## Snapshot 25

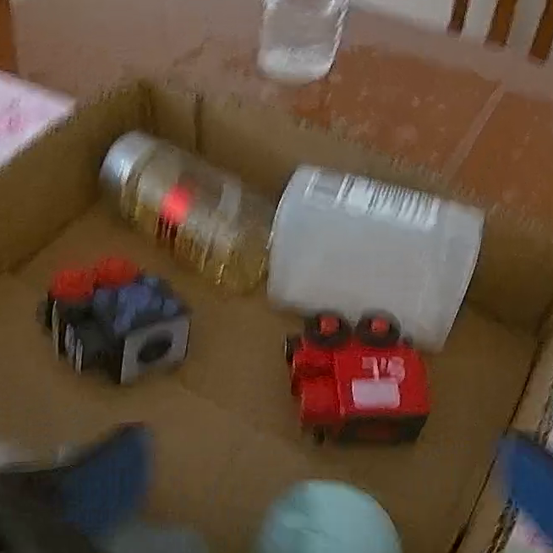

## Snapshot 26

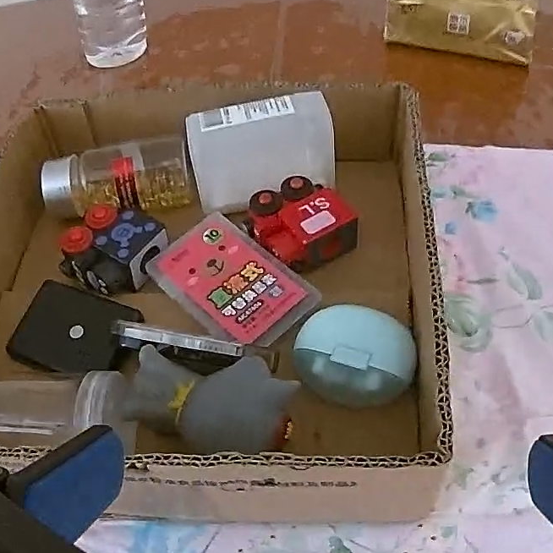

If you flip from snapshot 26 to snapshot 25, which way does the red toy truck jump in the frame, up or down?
down
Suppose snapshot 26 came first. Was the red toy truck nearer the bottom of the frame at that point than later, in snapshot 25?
no
